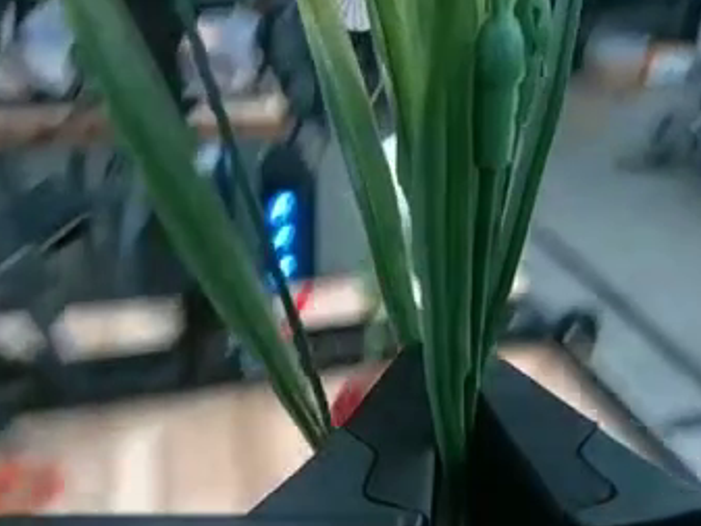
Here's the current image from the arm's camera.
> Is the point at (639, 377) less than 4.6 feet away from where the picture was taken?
No.
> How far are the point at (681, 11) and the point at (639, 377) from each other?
The distance is about 13.1 feet.
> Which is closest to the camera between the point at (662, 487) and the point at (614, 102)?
That would be the point at (662, 487).
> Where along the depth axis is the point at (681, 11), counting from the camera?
I'd estimate 16.4 feet.
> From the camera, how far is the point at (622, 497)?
Roughly 0.2 feet.
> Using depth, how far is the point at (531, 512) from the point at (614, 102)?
Estimated: 18.6 feet.
